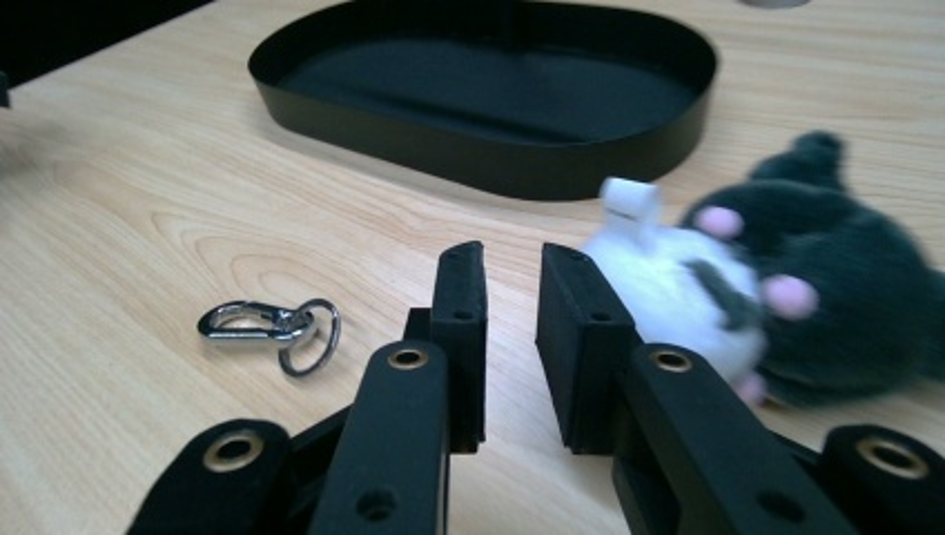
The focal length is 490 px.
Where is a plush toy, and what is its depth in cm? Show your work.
Location: (852, 288)
Endpoints: (760, 314), (909, 238)
Size in pixels = √((909 - 760)² + (314 - 238)²) = 167 px
Physical size ≈ 4.1 cm
Distance from the camera = focal length · physical size / size in pixels = 490 · 4.1 / 167 = 12.0 cm
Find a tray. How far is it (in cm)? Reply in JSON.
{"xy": [527, 99], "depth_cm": 29.1}
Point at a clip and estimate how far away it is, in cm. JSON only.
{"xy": [293, 328], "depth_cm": 18.0}
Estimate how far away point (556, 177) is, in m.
0.21
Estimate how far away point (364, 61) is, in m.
0.36
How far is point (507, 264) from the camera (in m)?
0.20
